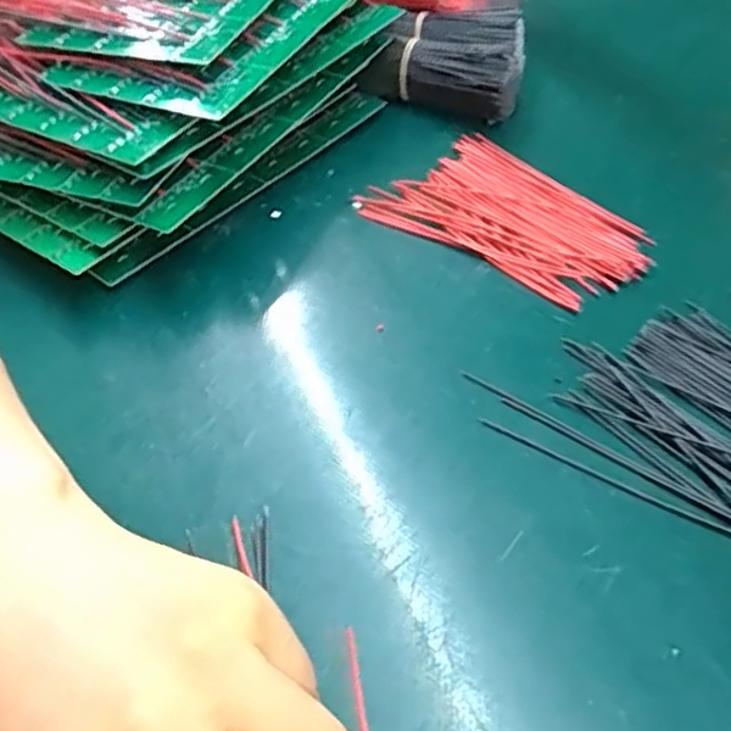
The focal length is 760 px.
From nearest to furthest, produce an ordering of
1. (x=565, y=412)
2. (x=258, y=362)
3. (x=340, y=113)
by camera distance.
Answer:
(x=565, y=412) < (x=258, y=362) < (x=340, y=113)

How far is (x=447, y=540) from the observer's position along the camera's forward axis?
26.7cm

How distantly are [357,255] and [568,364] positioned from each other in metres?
0.115

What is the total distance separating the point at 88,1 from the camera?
37.7cm

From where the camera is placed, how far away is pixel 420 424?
29.5cm

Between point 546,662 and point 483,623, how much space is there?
0.076 feet

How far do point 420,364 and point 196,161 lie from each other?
0.144 m

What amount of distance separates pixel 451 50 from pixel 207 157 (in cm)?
15.8

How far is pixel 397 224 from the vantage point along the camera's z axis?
0.369 m

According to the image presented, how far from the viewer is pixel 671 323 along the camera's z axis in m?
0.312

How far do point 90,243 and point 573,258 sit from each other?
215 millimetres

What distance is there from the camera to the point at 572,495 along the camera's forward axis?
0.874ft

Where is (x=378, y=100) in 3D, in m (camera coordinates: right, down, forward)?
(0.007, -0.153, 0.431)

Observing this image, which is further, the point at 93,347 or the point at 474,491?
the point at 93,347

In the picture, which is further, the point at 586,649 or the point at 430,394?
the point at 430,394

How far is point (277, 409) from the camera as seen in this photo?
30.1 cm

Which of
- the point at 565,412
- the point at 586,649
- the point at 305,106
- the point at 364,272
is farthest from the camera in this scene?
the point at 305,106

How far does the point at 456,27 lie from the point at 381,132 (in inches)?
3.20

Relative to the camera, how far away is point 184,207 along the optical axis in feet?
1.097

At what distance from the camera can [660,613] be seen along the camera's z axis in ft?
0.775

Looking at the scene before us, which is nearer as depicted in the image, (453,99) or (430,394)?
(430,394)

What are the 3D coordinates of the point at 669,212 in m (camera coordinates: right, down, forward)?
(0.151, -0.076, 0.368)

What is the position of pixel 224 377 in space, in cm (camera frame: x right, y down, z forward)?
(-5.7, 0.4, 31.2)
